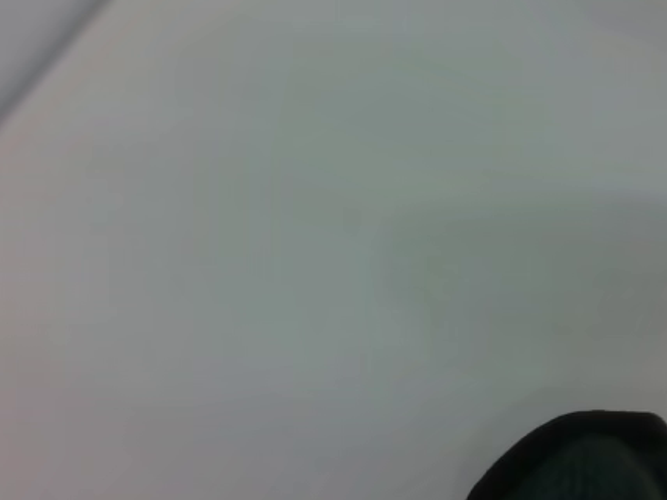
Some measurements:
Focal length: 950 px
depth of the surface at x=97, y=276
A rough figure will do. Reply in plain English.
The range from the camera to the surface at x=97, y=276 is 31 cm.
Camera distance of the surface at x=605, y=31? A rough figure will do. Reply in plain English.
From the lens, the surface at x=605, y=31 is about 36 cm away.
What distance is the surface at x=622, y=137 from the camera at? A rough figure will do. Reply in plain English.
The distance between the lens and the surface at x=622, y=137 is 32 cm.
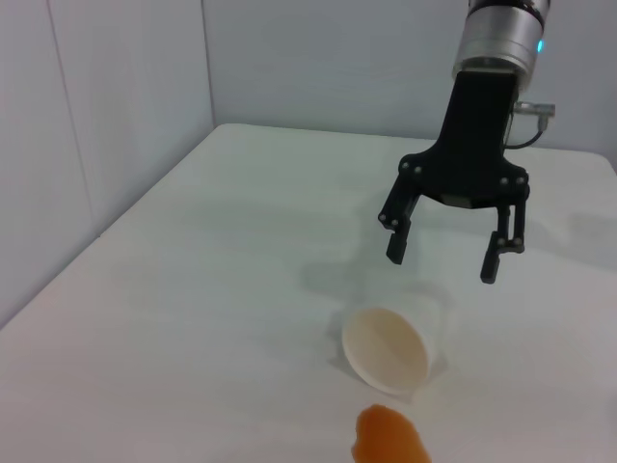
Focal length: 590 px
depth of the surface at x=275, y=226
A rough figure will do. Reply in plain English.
The range from the camera to the surface at x=275, y=226 is 67 cm.
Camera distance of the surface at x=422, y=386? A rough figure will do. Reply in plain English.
From the lens, the surface at x=422, y=386 is about 46 cm away.
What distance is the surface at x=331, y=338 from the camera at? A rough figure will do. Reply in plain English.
The distance between the lens and the surface at x=331, y=338 is 50 cm.
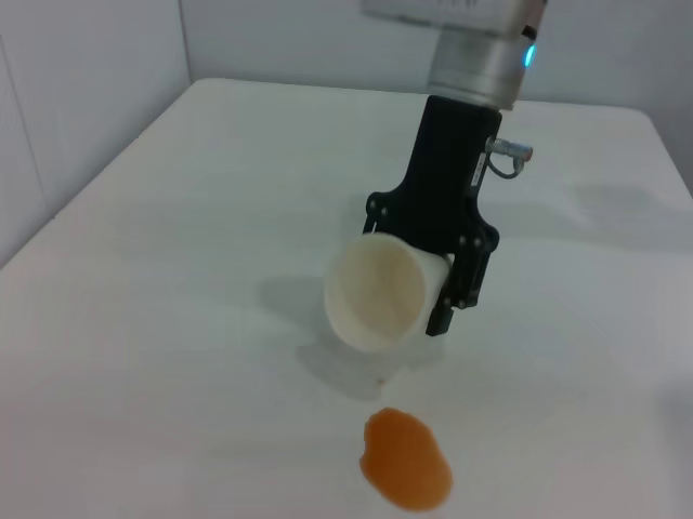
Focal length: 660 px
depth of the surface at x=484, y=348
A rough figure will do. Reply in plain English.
The range from the camera to the surface at x=484, y=348 is 47 cm.
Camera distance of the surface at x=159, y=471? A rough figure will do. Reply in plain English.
From the lens, the surface at x=159, y=471 is about 38 cm away.
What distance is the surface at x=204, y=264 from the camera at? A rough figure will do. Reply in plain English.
The distance between the lens and the surface at x=204, y=264 is 55 cm.
